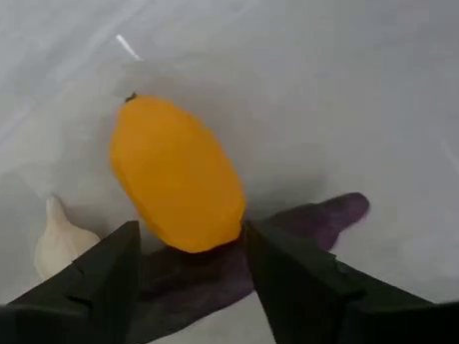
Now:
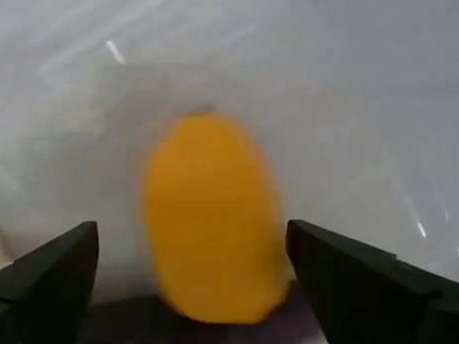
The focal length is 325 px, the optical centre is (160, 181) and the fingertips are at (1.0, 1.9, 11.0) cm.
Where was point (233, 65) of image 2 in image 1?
[225, 46]
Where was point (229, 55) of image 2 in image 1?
[221, 38]
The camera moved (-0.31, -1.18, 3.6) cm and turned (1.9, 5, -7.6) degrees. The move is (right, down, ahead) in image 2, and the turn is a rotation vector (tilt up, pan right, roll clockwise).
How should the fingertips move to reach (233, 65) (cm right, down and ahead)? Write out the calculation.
Same point in image 1: (225, 46)
Lens distortion: small
With the camera's turn undone = (225, 46) rotated by (-1.9, -5, 7.6) degrees = (211, 68)
Disparity in x = 211 - 233 = -22 px
Pixels from centre = 211 - 160 = 51 px
Depth = (focal length * move right - pixels from centre * move ahead) / disparity = (325 * (-0.31) - 51 * 3.6) / (-22) = (-100.75 - 183.6) / (-22) = -284.35 / (-22) = 12.9 cm
Right of the camera = (x - centre x) * depth / focal length = (233 - 160) * 12.9 / 325 = 2.9 cm
Down from the camera = (y - centre y) * depth / focal length = (65 - 181) * 12.9 / 325 = -4.6 cm
Offset = (right, down, depth) - fingertips = (2.9, -4.6, 12.9) - (1.0, 1.9, 11.0) = (1.9, -6.5, 1.9) cm
Between the fingers? no
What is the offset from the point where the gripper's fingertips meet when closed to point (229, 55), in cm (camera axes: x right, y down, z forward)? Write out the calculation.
Same point in image 1: (221, 38)
Lens distortion: small
With the camera's turn undone = (221, 38) rotated by (-1.9, -5, 7.6) degrees = (209, 60)
Disparity in x = 209 - 229 = -20 px
Pixels from centre = 209 - 160 = 49 px
Depth = (focal length * move right - pixels from centre * move ahead) / disparity = (325 * (-0.31) - 49 * 3.6) / (-20) = (-100.75 - 176.4) / (-20) = -277.15 / (-20) = 13.9 cm
Right of the camera = (x - centre x) * depth / focal length = (229 - 160) * 13.9 / 325 = 3.0 cm
Down from the camera = (y - centre y) * depth / focal length = (55 - 181) * 13.9 / 325 = -5.4 cm
Offset = (right, down, depth) - fingertips = (3.0, -5.4, 13.9) - (1.0, 1.9, 11.0) = (2.0, -7.3, 2.9) cm
Between the fingers? no
